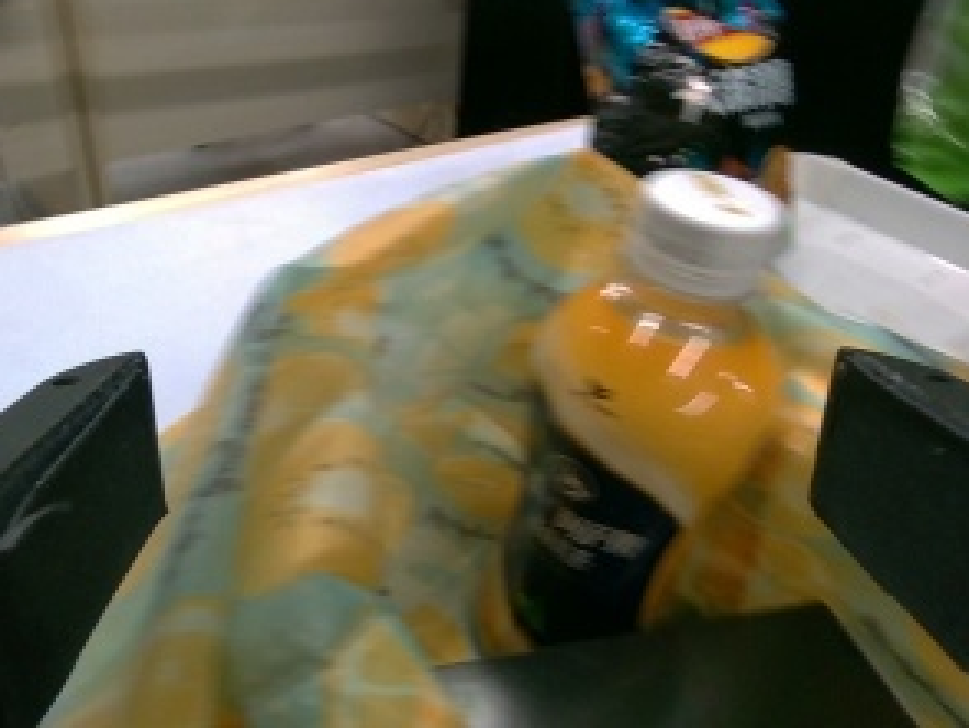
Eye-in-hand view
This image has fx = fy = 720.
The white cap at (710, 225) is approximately 3.2cm in width.
